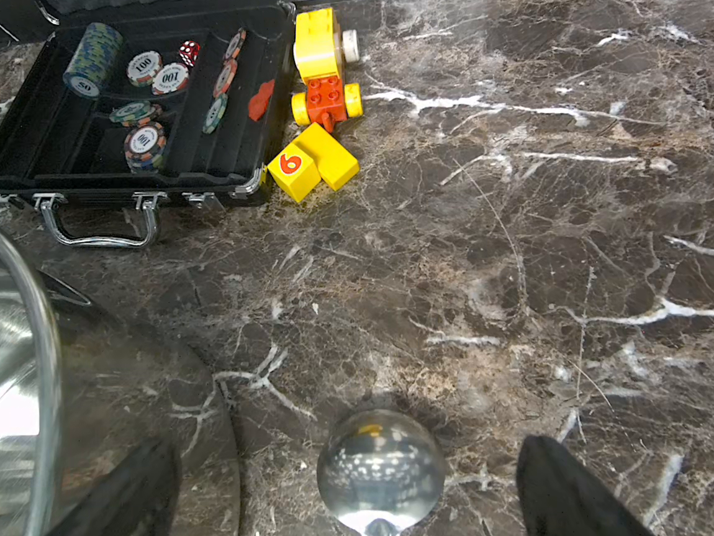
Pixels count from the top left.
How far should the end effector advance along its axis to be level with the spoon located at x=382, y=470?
8.2 centimeters.
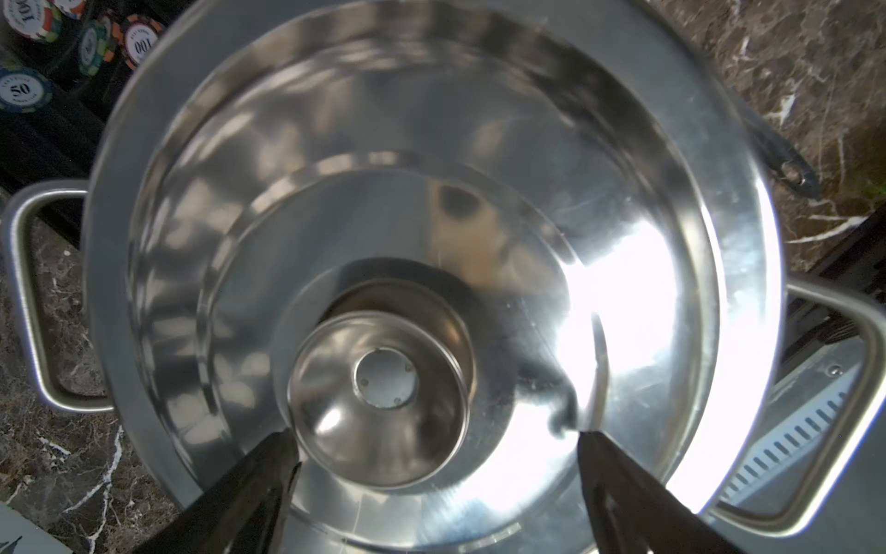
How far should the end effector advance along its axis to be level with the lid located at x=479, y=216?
3.9 centimeters.
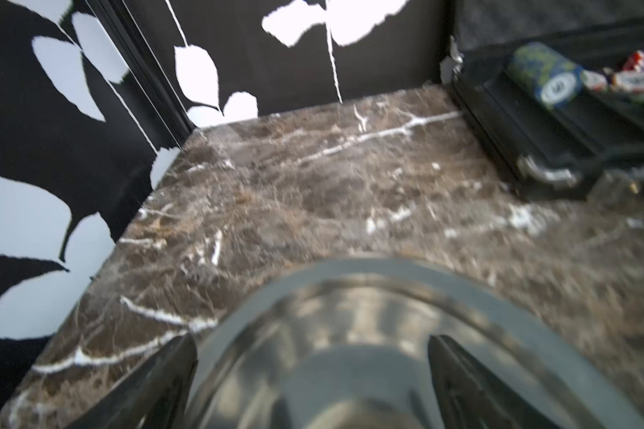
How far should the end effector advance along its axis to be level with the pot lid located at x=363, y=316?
5.3 centimeters.
